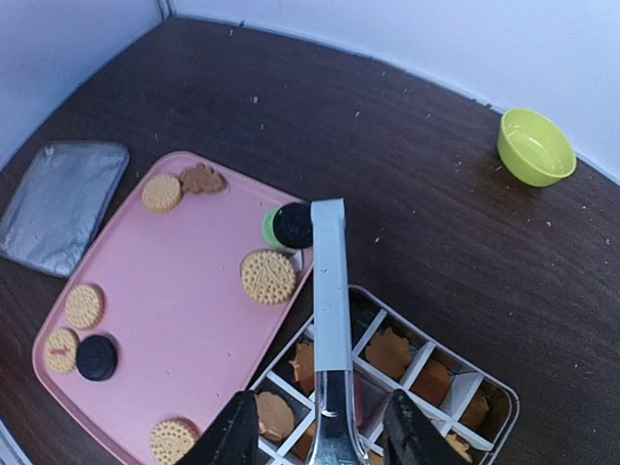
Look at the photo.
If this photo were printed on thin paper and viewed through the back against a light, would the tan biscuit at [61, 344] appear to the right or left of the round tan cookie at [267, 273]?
right
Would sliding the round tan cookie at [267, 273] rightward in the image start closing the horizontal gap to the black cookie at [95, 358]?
no
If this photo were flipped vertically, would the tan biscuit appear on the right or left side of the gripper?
left
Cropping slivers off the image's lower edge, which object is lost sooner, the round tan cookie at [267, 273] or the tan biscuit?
the tan biscuit
